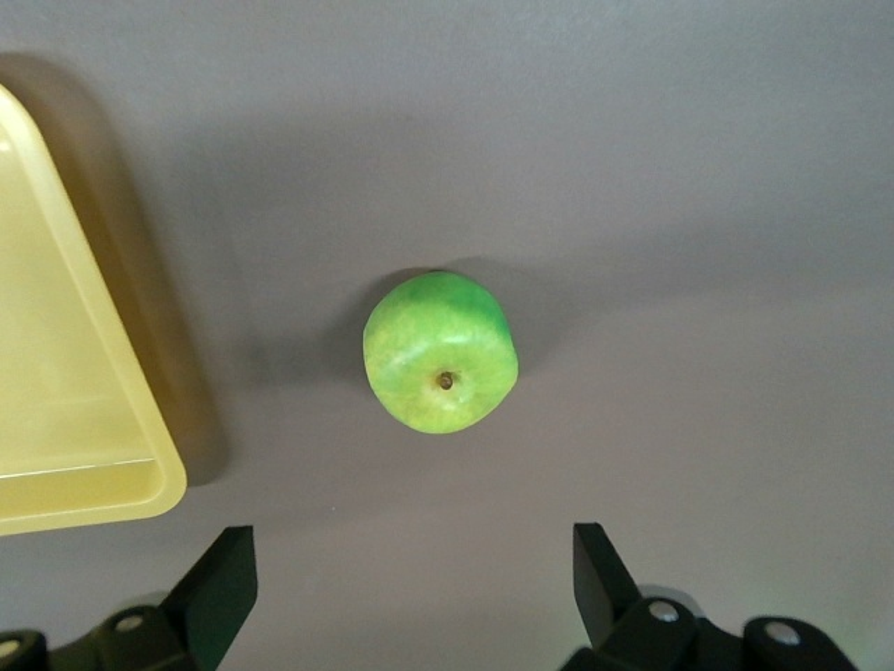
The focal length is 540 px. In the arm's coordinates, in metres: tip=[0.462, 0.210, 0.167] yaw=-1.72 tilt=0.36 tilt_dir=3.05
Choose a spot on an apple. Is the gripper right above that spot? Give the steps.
Apple: at (440, 354)
Spot straight below the gripper: (419, 365)
Error right in the picture: about 0.010 m
Error up in the picture: about 0.006 m
Picture right, in the arm's axes = (cos(yaw), sin(yaw)) = (cos(-1.72), sin(-1.72)) = (-0.149, -0.989)
Picture up, in the arm's axes = (-sin(yaw), cos(yaw)) = (0.989, -0.149)
Move = error right * picture right + error up * picture up = 0.010 * (-0.149, -0.989) + 0.006 * (0.989, -0.149) = (0.004, -0.011) m
Target = tip + move = (0.462, 0.210) + (0.004, -0.011) = (0.466, 0.199) m
Distance to move = sqrt(0.004^2 + (-0.011)^2) = 0.012 m
Lined up (within 0.02 m)? 0.012 < 0.02, so yes
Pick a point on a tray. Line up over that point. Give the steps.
Tray: at (84, 482)
Spot straight below the gripper: (419, 365)
Error right in the picture: about -0.223 m
Error up in the picture: about -0.112 m
Picture right, in the arm's axes = (cos(yaw), sin(yaw)) = (cos(-1.72), sin(-1.72)) = (-0.149, -0.989)
Picture up, in the arm's axes = (-sin(yaw), cos(yaw)) = (0.989, -0.149)
Move = error right * picture right + error up * picture up = -0.223 * (-0.149, -0.989) + (-0.112) * (0.989, -0.149) = (-0.078, 0.237) m
Target = tip + move = (0.462, 0.210) + (-0.078, 0.237) = (0.384, 0.447) m
Distance to move = sqrt((-0.078)^2 + 0.237^2) = 0.250 m
Lined up before the move (within 0.02 m)? 0.250 >= 0.02, so no
